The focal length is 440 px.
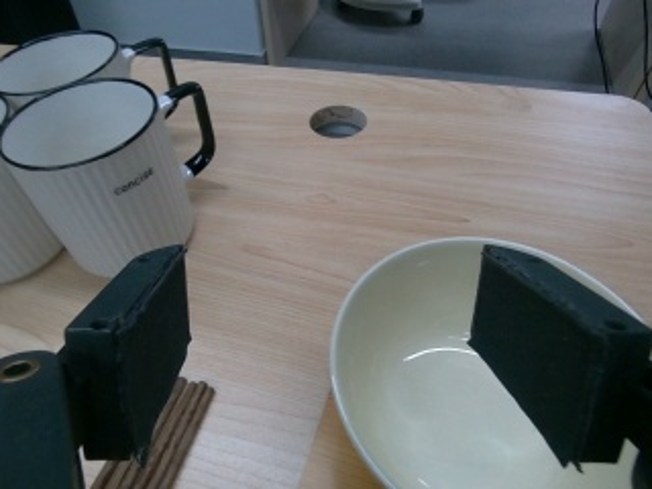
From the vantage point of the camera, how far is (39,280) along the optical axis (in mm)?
277

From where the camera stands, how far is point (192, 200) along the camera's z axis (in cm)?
32.4

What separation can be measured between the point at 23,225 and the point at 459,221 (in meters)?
0.278

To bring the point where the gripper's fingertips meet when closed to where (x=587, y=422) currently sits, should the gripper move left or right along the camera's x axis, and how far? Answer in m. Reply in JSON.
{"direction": "right", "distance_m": 0.041}

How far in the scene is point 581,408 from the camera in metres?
0.073

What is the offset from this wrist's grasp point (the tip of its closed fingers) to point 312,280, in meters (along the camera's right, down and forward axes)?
(-0.009, 0.014, 0.161)

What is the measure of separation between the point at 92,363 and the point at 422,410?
0.609 feet

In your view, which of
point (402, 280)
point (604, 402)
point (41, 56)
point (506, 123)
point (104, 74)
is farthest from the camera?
point (506, 123)

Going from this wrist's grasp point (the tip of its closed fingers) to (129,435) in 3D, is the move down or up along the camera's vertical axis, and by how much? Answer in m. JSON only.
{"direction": "down", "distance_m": 0.022}

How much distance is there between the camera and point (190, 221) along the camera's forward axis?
11.46 inches

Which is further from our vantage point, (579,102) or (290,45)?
(290,45)

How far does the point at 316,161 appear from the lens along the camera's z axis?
1.147ft

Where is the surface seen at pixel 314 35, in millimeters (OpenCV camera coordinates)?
(-47, -832, 1758)

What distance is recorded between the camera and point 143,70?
462 mm

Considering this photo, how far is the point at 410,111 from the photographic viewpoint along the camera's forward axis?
1.285ft

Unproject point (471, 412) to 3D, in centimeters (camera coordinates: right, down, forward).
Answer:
(6.9, 8.1, 21.7)

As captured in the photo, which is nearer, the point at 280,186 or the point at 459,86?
the point at 280,186

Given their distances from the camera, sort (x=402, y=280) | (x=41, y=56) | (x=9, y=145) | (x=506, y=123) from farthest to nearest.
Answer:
(x=506, y=123)
(x=41, y=56)
(x=9, y=145)
(x=402, y=280)

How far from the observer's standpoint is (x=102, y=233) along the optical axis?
0.239 m

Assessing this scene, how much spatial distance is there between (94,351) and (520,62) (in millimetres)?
1767

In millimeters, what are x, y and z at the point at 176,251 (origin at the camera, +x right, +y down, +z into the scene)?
(-32, 2, 91)

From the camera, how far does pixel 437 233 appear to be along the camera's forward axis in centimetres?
29.8

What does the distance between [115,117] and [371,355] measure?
0.686ft

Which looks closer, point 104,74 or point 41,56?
point 104,74

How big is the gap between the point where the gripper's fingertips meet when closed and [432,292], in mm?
114

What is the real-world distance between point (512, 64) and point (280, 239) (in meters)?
1.545

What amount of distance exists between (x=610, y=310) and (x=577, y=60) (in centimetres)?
180.0
